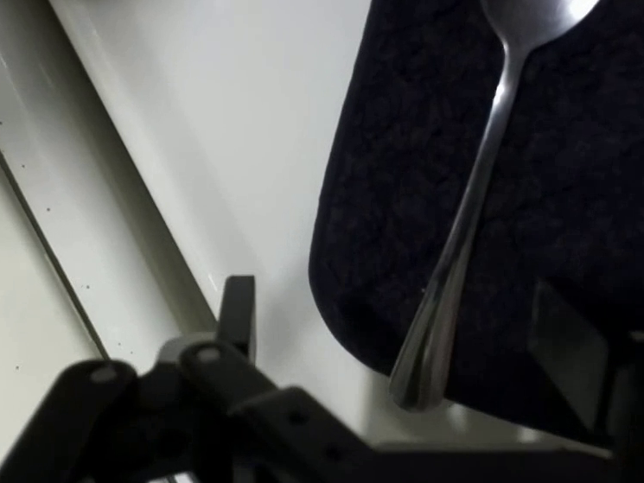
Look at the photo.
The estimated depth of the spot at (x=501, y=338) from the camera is 21.7 centimetres.
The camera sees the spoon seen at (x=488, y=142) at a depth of 20.2 centimetres.
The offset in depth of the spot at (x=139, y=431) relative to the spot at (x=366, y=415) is -12.5 centimetres.
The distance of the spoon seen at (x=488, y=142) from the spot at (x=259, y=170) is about 7.5 centimetres.
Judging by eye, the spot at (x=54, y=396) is 10.4 centimetres from the camera.
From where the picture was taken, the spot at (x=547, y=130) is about 20.2 centimetres away.
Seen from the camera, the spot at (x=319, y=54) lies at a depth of 20.5 centimetres.
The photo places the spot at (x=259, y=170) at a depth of 21.5 centimetres.
